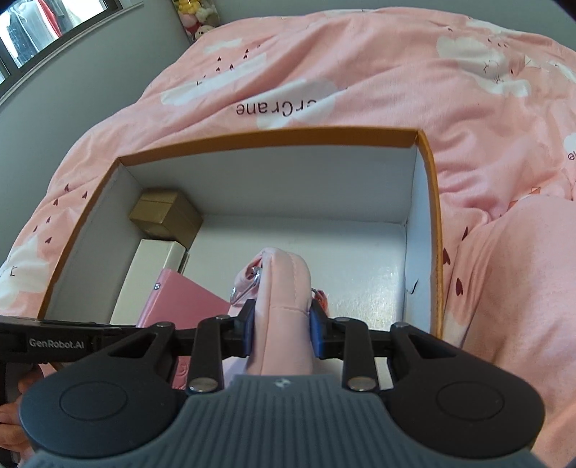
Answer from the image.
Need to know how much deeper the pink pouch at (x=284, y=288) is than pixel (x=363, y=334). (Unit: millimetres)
49
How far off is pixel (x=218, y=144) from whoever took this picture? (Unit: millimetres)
211
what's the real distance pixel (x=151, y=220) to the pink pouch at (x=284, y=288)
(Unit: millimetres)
197
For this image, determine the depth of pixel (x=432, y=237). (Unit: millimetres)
135
